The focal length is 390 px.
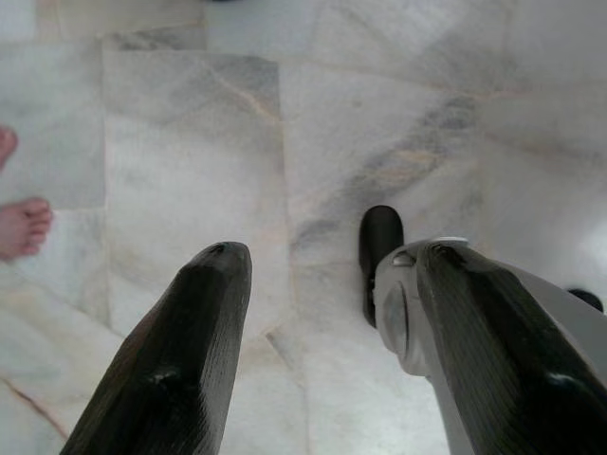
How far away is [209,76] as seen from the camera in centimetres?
67.7

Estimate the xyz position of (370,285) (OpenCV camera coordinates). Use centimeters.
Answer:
(10.4, 9.0, 62.7)

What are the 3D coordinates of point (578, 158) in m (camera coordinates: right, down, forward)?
(0.442, -0.117, 0.622)

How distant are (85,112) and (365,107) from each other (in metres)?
0.506

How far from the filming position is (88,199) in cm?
69.4

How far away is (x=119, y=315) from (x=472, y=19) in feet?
2.617

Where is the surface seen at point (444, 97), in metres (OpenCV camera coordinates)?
(0.232, -0.223, 0.643)

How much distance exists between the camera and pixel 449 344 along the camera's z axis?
8.4 centimetres

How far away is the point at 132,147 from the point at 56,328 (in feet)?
1.169

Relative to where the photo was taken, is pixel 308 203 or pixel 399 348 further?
pixel 308 203

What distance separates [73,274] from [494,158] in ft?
2.495

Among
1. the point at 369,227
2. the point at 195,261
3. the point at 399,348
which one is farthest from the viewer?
the point at 369,227

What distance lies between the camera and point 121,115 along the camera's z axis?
27.24 inches

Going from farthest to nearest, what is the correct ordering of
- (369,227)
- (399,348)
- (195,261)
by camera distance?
(369,227) > (399,348) > (195,261)

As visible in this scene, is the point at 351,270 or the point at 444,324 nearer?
the point at 444,324

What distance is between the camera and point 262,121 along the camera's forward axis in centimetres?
66.4

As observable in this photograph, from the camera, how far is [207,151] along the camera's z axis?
67.2cm

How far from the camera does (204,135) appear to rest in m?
0.674

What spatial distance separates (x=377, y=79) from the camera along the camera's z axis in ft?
2.139

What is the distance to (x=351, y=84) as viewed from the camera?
654 mm

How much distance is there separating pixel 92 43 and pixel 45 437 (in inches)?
28.51

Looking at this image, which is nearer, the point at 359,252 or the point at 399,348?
the point at 399,348

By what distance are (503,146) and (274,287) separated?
44.7 cm
